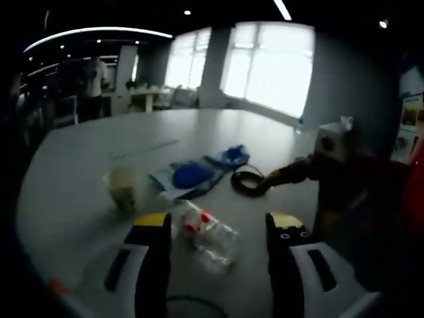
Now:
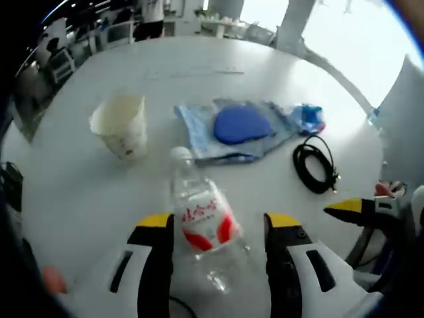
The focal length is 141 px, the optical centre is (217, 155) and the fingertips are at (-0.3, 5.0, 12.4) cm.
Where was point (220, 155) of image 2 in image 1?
[184, 193]
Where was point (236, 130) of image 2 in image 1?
[190, 178]
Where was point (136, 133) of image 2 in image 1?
[136, 189]
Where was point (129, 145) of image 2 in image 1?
[133, 198]
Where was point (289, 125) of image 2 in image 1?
[221, 165]
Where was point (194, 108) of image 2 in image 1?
[160, 173]
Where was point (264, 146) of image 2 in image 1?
[209, 182]
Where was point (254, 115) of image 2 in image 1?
[197, 167]
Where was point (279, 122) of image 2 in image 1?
[214, 165]
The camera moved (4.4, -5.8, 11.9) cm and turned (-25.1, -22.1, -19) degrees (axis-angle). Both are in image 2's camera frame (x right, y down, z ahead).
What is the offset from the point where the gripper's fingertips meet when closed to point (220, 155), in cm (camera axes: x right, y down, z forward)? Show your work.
Match in image 1: (184, 193)
Lens distortion: too large to triangulate
Estimated depth ≈ 19.4 cm
Right of the camera = (x - centre x) * depth / focal length = (220 - 217) * 19.4 / 141 = 0.4 cm
Down from the camera = (y - centre y) * depth / focal length = (155 - 155) * 19.4 / 141 = 0.0 cm
Offset = (right, down, depth) - fingertips = (0.4, 0.0, 19.4) - (-0.3, 5.0, 12.4) = (0.7, -5.0, 7.0) cm
Between the fingers? no
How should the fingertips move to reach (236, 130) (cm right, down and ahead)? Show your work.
Match in image 1: (190, 178)
Lens distortion: too large to triangulate
Estimated depth ≈ 22.6 cm
Right of the camera = (x - centre x) * depth / focal length = (236 - 217) * 22.6 / 141 = 3.0 cm
Down from the camera = (y - centre y) * depth / focal length = (130 - 155) * 22.6 / 141 = -4.0 cm
Offset = (right, down, depth) - fingertips = (3.0, -4.0, 22.6) - (-0.3, 5.0, 12.4) = (3.3, -9.0, 10.2) cm
Between the fingers? no
